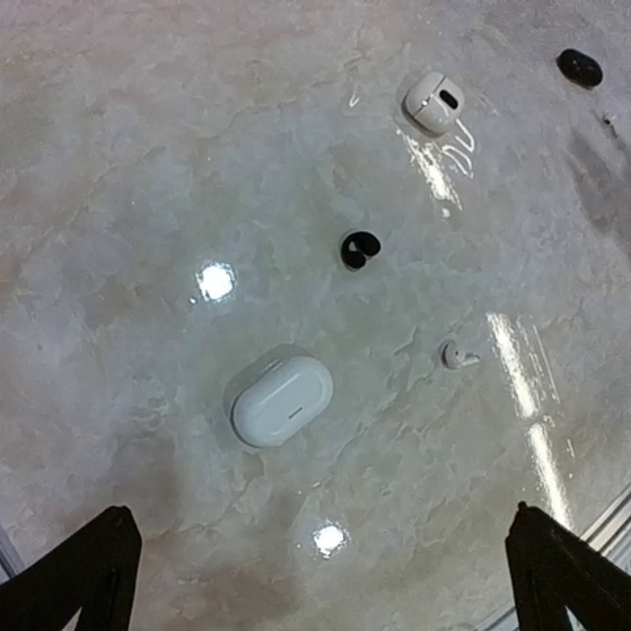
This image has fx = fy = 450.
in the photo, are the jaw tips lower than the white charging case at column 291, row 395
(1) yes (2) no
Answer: 1
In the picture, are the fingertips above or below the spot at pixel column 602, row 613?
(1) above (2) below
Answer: 1
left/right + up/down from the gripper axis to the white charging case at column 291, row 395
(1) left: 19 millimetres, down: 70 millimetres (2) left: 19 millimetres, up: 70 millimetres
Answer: 1
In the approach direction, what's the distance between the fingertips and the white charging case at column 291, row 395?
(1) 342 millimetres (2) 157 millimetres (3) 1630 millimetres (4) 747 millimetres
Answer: 2
